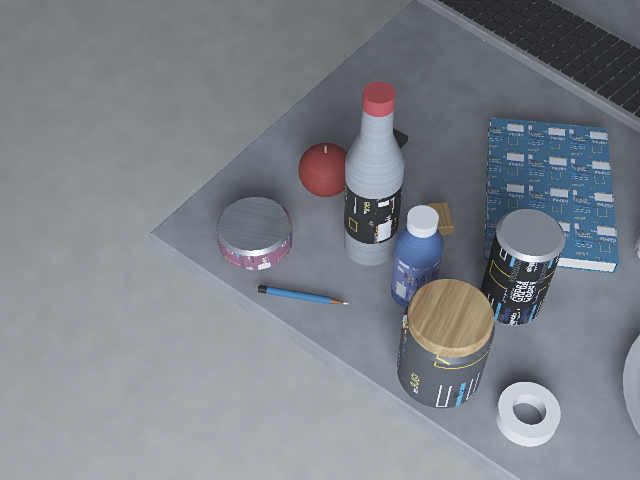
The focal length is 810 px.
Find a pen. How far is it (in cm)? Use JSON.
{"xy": [298, 295], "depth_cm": 87.3}
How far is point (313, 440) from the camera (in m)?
1.519
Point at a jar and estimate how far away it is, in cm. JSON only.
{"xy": [445, 342], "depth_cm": 71.3}
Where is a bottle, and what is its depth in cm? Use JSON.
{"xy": [373, 181], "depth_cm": 79.5}
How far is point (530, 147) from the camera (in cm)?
98.7
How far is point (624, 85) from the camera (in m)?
1.060
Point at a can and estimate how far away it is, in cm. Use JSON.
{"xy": [522, 264], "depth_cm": 76.7}
